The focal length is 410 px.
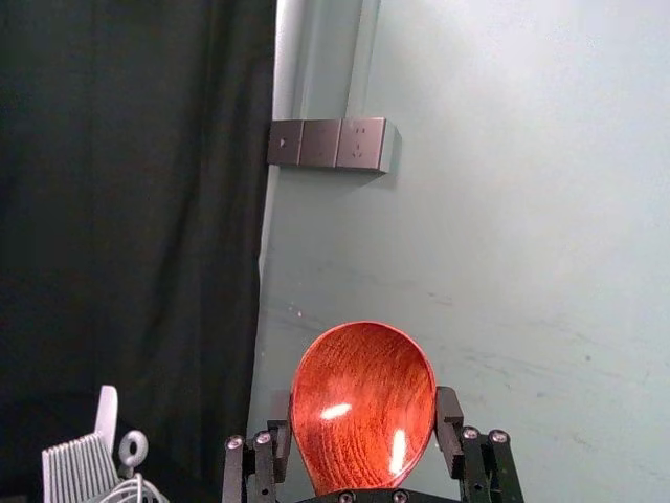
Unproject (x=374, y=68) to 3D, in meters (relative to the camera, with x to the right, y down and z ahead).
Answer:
(0.071, -0.326, 0.727)

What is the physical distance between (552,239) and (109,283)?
72.4 centimetres

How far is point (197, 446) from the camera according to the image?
88.1cm

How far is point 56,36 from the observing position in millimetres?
604

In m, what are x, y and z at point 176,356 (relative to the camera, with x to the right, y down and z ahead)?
(-0.317, 0.210, 0.826)

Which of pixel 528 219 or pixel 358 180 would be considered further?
pixel 358 180

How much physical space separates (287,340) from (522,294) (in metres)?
0.470

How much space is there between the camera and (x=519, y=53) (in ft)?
1.945

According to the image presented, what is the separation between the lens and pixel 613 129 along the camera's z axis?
1.750ft

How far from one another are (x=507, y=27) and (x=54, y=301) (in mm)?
828

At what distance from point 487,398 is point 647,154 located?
0.400 metres

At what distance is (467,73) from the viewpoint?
2.089ft

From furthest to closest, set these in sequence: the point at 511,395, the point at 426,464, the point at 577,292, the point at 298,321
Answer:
1. the point at 298,321
2. the point at 426,464
3. the point at 511,395
4. the point at 577,292

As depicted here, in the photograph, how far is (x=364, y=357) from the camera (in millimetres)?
166

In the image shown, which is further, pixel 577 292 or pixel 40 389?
pixel 40 389

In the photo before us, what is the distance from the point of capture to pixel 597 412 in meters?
0.550

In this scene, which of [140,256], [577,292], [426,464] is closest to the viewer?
[577,292]

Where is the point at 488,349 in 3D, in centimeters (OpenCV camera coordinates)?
(23.6, 14.9, 63.0)

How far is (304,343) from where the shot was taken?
83.4cm

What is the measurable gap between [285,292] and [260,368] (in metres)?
0.184

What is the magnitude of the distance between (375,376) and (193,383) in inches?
31.27

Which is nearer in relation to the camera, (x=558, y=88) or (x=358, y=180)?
(x=558, y=88)

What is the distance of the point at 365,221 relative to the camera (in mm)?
752
